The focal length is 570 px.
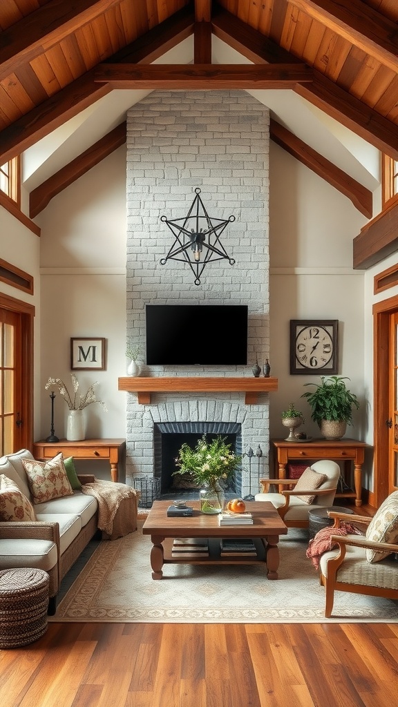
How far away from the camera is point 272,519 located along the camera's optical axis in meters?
4.29

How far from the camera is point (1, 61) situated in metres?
3.62

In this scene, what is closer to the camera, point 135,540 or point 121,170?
point 135,540

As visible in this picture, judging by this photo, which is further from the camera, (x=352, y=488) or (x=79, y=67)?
(x=352, y=488)

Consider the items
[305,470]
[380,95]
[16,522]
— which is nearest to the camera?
[16,522]

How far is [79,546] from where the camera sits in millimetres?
4328

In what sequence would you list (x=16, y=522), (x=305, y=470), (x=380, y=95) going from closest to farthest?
1. (x=16, y=522)
2. (x=380, y=95)
3. (x=305, y=470)

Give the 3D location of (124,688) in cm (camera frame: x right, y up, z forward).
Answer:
(-35, -157, 267)

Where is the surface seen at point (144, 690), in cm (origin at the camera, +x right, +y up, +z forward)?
(-25, -157, 265)

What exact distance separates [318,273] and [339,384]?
4.43ft

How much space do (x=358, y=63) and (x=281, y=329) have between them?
10.4ft

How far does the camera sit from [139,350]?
6402 millimetres

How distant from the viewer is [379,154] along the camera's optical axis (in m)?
5.85

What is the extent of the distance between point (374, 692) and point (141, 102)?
19.6ft

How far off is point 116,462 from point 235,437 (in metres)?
1.44

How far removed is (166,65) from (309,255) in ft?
9.70

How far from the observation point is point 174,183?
6.43 metres

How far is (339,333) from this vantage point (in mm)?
6781

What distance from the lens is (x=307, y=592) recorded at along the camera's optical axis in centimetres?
384

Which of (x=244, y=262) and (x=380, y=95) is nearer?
(x=380, y=95)

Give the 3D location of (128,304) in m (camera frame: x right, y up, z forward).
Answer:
(-0.79, 0.55, 6.42)

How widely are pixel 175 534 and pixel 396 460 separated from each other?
291 cm

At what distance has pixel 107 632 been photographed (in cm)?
326
